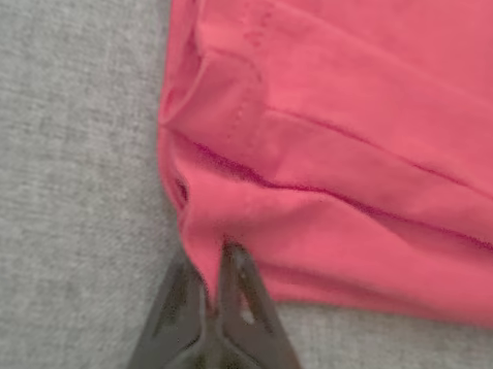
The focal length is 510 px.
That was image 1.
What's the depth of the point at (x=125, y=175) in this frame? Approximately 10.0 cm
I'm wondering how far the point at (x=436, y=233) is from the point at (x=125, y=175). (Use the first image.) Approximately 7.3 cm
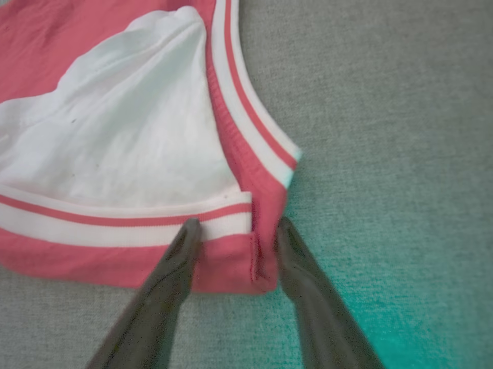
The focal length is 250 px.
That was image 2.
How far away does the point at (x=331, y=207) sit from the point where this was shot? Approximately 10.1 cm
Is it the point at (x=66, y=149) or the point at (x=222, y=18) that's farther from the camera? The point at (x=222, y=18)
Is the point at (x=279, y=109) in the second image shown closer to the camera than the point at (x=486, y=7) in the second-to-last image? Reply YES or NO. YES
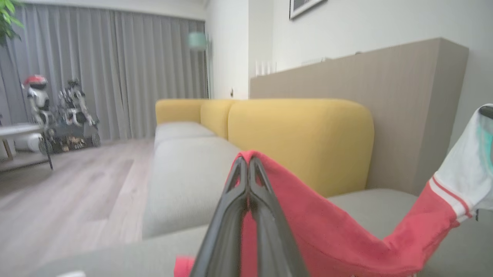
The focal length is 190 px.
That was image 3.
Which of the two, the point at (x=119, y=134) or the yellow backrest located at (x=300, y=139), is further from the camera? The point at (x=119, y=134)
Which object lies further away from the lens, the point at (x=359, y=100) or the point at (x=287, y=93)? The point at (x=287, y=93)
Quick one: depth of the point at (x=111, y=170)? Approximately 183.3 cm
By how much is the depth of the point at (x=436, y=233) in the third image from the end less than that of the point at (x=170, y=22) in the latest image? 312.7 cm
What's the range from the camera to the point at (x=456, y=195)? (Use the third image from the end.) Approximately 11.5 cm
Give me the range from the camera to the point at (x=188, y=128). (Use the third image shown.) Approximately 210.8 cm
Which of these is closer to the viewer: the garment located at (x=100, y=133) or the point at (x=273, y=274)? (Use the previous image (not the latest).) The point at (x=273, y=274)
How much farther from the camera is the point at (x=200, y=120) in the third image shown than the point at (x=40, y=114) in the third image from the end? 268.8 cm
